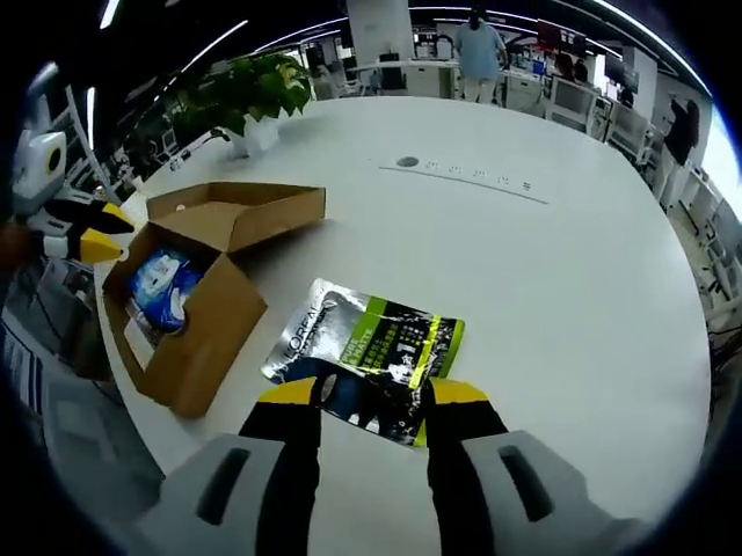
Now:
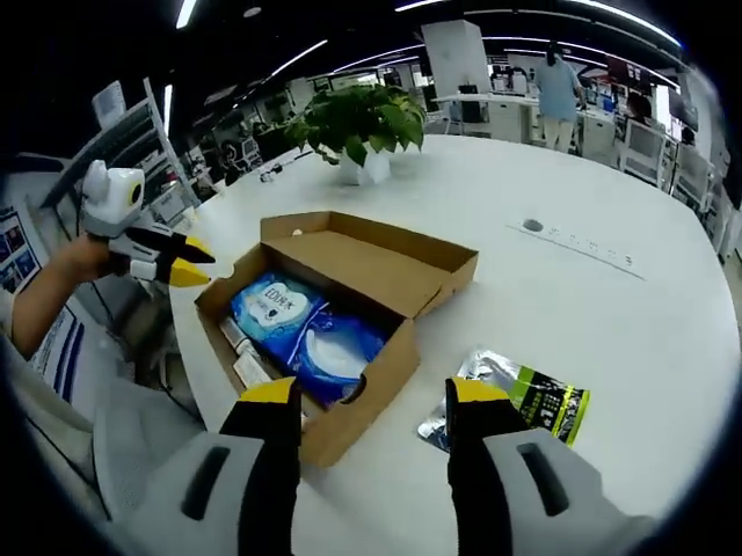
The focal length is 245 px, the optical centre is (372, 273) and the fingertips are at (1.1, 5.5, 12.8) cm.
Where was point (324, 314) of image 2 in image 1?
[186, 271]
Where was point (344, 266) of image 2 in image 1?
[202, 226]
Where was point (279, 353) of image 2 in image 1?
[155, 313]
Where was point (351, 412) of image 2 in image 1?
[187, 348]
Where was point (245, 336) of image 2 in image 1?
[139, 309]
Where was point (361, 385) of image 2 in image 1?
[186, 318]
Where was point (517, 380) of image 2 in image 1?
[366, 312]
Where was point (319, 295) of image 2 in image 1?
[187, 257]
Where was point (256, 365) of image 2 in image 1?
[136, 325]
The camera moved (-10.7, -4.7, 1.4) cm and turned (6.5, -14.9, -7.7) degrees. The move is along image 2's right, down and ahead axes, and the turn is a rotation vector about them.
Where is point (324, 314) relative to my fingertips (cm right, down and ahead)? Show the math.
Match in image 1: (186, 271)
Lens distortion: too large to triangulate
Estimated depth ≈ 27.8 cm
Right of the camera ≈ -5.6 cm
Down from the camera ≈ 4.8 cm
Offset = (right, down, depth) - fingertips = (-5.6, 4.8, 27.8) - (1.1, 5.5, 12.8) = (-6.7, -0.7, 15.0) cm
Between the fingers? no
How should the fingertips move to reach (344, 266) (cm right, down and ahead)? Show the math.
Match in image 1: (202, 226)
Lens distortion: too large to triangulate
Estimated depth ≈ 30.1 cm
Right of the camera = (x - centre x) * depth / focal length = (344 - 372) * 30.1 / 245 = -3.4 cm
Down from the camera = (y - centre y) * depth / focal length = (266 - 273) * 30.1 / 245 = -0.9 cm
Offset = (right, down, depth) - fingertips = (-3.4, -0.9, 30.1) - (1.1, 5.5, 12.8) = (-4.5, -6.4, 17.3) cm
Between the fingers? no
